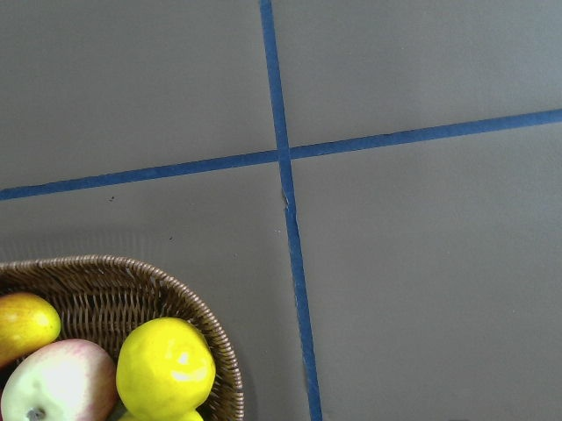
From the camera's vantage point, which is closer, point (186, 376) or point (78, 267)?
point (186, 376)

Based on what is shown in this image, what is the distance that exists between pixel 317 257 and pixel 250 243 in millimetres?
59

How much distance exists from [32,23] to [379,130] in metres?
0.329

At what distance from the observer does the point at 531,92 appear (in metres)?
0.324

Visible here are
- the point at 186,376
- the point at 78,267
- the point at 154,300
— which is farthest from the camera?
the point at 154,300

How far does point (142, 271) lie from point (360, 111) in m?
0.219

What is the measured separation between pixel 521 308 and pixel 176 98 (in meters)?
0.340

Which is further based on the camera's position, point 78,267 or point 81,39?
point 81,39

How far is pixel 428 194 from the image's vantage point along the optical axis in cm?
33.6

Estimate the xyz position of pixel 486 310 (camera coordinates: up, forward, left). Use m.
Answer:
(-0.084, 0.334, -0.168)

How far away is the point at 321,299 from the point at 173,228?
144 mm

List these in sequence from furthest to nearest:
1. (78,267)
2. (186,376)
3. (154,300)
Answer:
1. (154,300)
2. (78,267)
3. (186,376)

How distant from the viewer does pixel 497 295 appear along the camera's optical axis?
333 mm

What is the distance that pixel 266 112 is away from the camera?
13.72 inches

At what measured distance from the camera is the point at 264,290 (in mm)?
354

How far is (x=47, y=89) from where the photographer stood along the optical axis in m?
0.370

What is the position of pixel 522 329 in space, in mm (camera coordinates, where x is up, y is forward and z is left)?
(-99, 332, -197)

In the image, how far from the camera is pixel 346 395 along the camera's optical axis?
34.9cm

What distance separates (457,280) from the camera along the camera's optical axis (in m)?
0.336

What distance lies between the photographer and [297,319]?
352 mm

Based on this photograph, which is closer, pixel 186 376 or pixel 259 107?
pixel 186 376

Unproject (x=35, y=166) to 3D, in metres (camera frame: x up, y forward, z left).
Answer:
(0.040, 0.373, 0.227)

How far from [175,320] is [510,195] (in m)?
0.288
